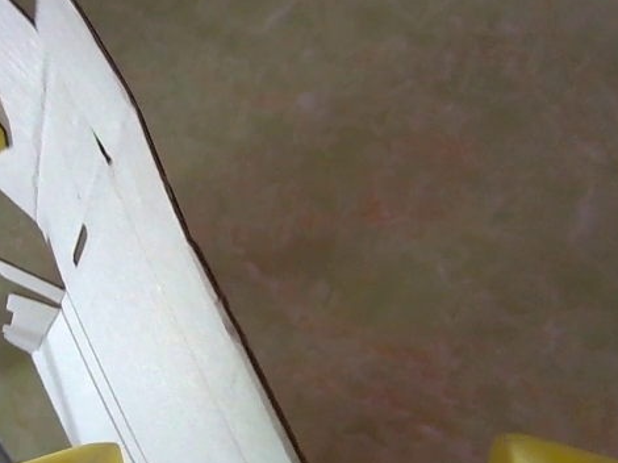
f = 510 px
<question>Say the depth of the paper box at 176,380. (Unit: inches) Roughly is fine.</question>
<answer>5 in.</answer>
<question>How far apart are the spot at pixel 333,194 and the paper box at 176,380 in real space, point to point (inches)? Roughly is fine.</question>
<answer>11 in.</answer>
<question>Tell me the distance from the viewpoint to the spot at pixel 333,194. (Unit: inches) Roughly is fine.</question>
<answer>16 in.</answer>
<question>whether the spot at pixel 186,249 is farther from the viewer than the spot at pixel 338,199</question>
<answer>No.</answer>
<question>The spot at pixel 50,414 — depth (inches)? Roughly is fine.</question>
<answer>17 in.</answer>
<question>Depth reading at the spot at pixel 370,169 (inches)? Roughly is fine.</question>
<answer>16 in.</answer>
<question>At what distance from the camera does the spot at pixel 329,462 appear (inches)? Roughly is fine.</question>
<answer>14 in.</answer>
